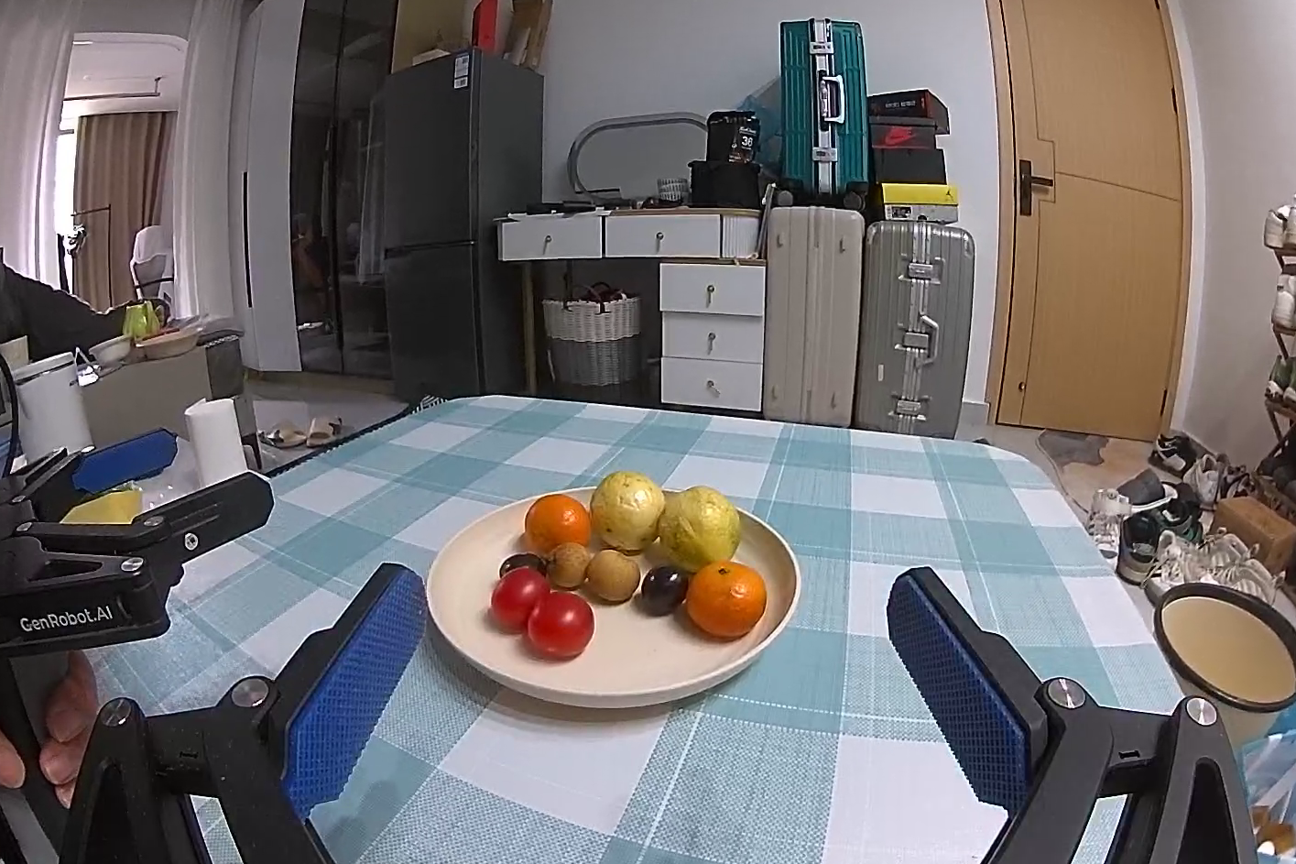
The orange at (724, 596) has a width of 1.5 inches.
